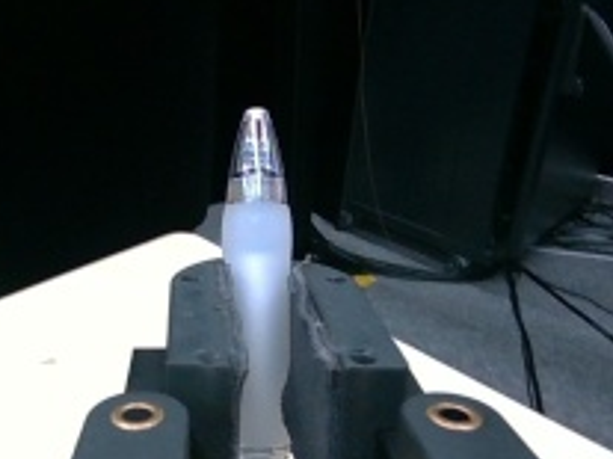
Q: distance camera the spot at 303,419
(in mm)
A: 86 millimetres
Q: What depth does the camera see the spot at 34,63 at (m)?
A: 1.049 metres
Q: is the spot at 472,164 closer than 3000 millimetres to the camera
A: yes
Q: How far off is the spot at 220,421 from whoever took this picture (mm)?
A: 75 millimetres
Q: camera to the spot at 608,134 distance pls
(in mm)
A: 2079 millimetres
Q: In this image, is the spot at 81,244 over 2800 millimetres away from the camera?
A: no
